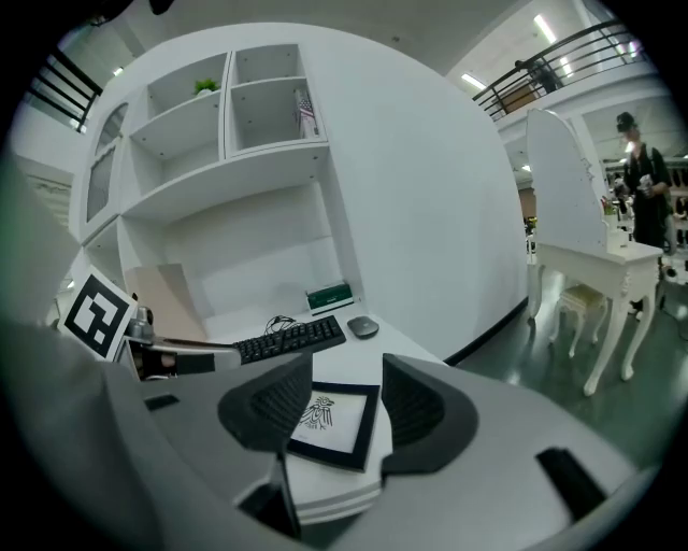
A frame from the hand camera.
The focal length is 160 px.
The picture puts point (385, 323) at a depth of 39.5 cm.
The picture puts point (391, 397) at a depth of 8.9 cm.
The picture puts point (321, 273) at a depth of 68.9 cm.
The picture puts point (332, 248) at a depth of 69.0 cm.
